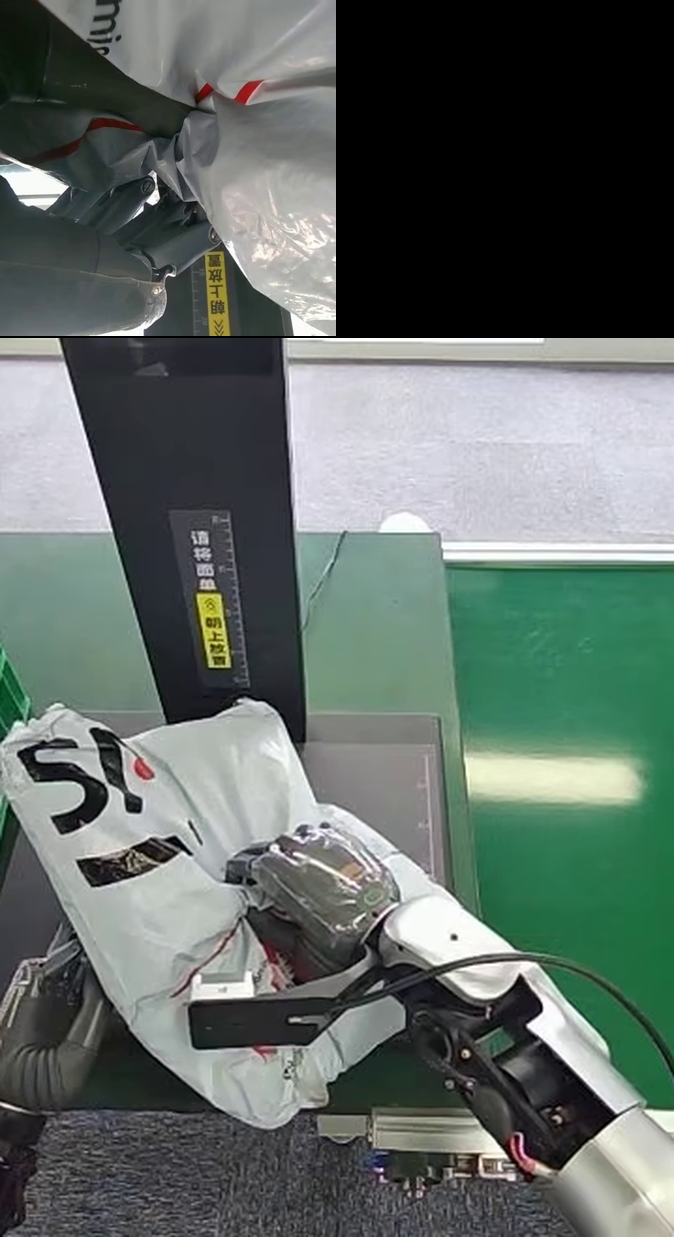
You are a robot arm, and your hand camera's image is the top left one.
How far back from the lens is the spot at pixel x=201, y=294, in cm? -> Around 30.4 cm
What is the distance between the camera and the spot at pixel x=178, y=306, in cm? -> Around 30.1 cm
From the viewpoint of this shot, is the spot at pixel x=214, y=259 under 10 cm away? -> No
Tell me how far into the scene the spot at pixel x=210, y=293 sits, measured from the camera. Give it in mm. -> Around 305 mm
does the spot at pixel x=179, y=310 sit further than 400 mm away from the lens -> No
